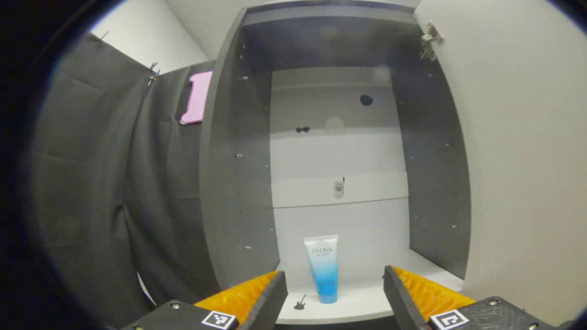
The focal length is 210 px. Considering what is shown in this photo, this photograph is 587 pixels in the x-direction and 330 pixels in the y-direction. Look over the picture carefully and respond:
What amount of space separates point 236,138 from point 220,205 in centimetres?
14.2

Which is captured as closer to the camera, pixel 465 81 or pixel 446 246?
pixel 465 81

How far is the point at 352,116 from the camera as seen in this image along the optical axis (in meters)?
0.588

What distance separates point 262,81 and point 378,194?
1.605 ft

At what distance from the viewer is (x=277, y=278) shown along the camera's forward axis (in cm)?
13.2

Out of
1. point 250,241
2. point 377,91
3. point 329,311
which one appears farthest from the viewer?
point 377,91

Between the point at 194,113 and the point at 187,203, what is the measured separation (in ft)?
1.614

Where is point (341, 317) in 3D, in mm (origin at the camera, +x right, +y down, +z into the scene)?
(60, 275, 235)

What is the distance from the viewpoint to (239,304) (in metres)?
0.092

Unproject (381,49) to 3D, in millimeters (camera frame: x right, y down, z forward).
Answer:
(223, -374, 453)

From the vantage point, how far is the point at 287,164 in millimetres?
593

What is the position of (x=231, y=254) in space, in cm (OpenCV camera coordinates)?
(-10.0, 14.9, 27.4)

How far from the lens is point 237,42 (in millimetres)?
326

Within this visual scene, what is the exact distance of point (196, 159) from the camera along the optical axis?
87.8 centimetres

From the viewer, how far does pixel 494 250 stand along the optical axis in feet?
0.501

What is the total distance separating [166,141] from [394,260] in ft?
3.642

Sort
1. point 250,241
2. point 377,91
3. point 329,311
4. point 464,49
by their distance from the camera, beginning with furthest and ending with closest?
1. point 377,91
2. point 250,241
3. point 329,311
4. point 464,49

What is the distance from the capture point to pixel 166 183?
33.56 inches

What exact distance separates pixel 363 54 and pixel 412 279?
61.9cm

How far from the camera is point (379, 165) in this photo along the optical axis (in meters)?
0.553

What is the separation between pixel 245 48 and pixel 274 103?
277 mm

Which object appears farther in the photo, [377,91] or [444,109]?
[377,91]

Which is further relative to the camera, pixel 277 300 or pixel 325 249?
pixel 325 249
